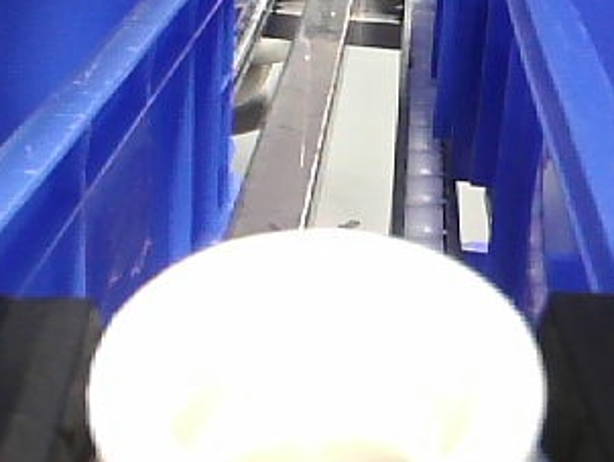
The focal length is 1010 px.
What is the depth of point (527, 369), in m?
0.095
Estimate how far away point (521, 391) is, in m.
0.092
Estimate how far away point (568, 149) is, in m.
0.256
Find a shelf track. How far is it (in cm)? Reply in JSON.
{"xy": [308, 129], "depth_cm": 60.8}
